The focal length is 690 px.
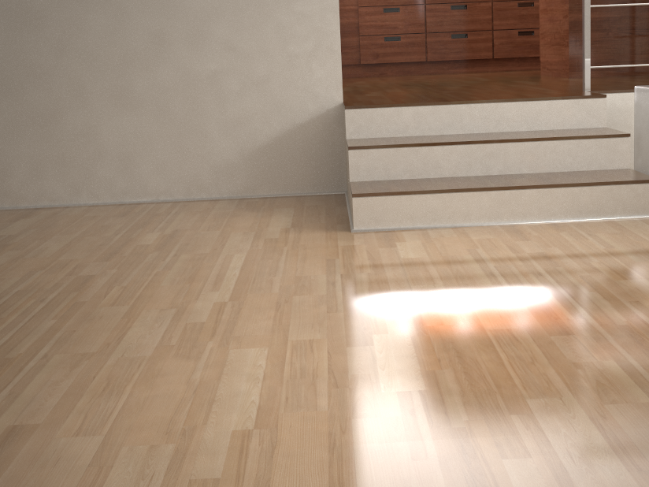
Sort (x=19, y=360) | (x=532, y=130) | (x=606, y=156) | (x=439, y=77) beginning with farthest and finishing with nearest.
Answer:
(x=439, y=77), (x=532, y=130), (x=606, y=156), (x=19, y=360)

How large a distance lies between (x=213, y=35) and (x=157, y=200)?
0.86 meters

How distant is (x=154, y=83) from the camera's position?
129 inches

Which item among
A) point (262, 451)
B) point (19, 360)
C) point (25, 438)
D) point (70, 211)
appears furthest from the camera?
point (70, 211)

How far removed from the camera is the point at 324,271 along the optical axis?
226cm

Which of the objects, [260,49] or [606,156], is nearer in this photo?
[606,156]

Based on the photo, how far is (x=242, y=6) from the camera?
3185 millimetres

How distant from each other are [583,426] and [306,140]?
2277 millimetres

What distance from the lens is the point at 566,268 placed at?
2168mm

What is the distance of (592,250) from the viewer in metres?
2.32

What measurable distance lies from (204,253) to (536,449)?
1.54m

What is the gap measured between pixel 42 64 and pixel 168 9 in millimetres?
663

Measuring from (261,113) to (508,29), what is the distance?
3634 millimetres

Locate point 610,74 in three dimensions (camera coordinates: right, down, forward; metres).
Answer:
(1.94, -1.14, 4.52)

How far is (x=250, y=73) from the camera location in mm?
3275

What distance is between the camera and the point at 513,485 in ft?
3.84

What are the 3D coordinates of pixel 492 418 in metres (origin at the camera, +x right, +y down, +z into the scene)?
(0.32, 0.32, 1.37)

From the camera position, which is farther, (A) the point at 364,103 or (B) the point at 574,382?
(A) the point at 364,103

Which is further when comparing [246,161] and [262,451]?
[246,161]

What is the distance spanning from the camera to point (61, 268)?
244 cm

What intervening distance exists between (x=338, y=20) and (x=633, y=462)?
2.49 metres

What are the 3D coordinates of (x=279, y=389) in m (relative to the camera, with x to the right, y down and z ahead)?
(-0.09, 0.30, 1.52)

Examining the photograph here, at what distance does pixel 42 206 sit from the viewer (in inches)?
135
